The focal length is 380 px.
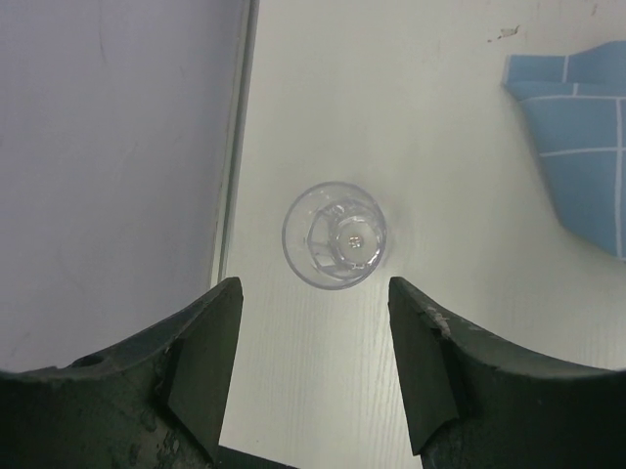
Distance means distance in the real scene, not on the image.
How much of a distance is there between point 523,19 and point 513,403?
397mm

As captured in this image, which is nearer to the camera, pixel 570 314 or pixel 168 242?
pixel 570 314

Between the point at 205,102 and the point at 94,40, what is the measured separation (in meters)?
0.148

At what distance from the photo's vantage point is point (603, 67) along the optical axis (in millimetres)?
315

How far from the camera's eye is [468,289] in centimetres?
33.9

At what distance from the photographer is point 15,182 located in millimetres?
265

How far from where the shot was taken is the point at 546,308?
31.7cm

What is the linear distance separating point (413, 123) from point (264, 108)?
167 mm

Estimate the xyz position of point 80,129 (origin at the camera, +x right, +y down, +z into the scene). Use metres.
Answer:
(-0.195, -0.085, 0.308)

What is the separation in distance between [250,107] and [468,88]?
9.10 inches

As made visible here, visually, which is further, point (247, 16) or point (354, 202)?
point (247, 16)

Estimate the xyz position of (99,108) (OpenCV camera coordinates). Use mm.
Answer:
(-188, -107, 323)

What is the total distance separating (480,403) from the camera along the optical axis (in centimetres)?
6.5

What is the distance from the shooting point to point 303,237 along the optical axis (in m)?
0.334

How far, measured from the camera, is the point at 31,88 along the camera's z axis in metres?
0.271

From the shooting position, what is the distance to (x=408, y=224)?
362 mm

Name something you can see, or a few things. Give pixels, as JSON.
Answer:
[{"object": "clear glass", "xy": [335, 234]}]

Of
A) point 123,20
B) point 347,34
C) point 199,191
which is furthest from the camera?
point 199,191
